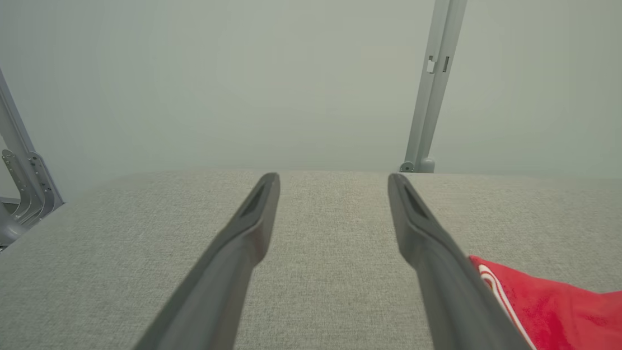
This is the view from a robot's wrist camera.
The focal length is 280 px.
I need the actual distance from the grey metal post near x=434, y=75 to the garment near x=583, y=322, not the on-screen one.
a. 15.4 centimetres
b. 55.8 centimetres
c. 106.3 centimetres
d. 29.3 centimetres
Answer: b. 55.8 centimetres
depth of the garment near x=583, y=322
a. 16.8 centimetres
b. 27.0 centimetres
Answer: a. 16.8 centimetres
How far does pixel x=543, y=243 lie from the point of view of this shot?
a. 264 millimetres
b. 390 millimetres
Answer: a. 264 millimetres
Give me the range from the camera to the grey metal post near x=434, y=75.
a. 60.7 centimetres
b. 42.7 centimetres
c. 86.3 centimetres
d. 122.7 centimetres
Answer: a. 60.7 centimetres
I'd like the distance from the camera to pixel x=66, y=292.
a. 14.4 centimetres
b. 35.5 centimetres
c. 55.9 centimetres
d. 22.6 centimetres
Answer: d. 22.6 centimetres
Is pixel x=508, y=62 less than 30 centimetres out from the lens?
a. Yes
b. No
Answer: b. No
